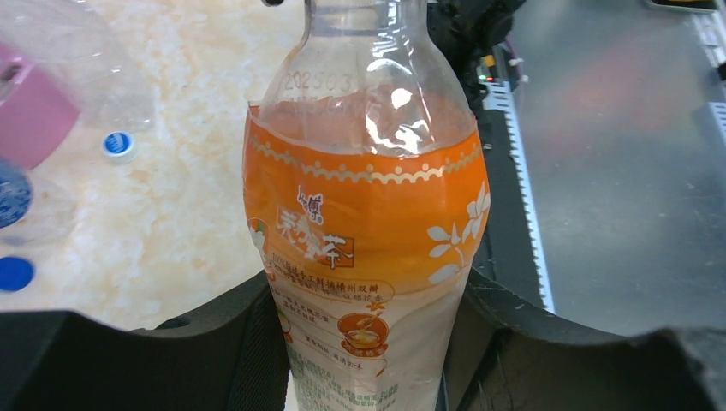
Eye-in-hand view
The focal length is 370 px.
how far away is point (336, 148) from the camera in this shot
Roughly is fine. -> Approx. 70 mm
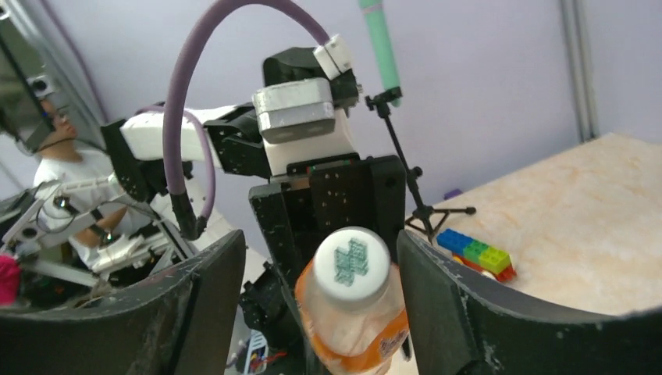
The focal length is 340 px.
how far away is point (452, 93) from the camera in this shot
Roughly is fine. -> Approx. 766 mm
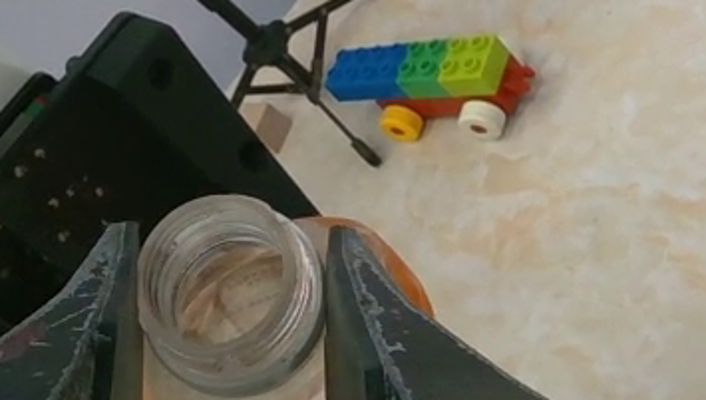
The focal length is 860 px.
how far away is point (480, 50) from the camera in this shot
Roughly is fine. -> Approx. 520 mm
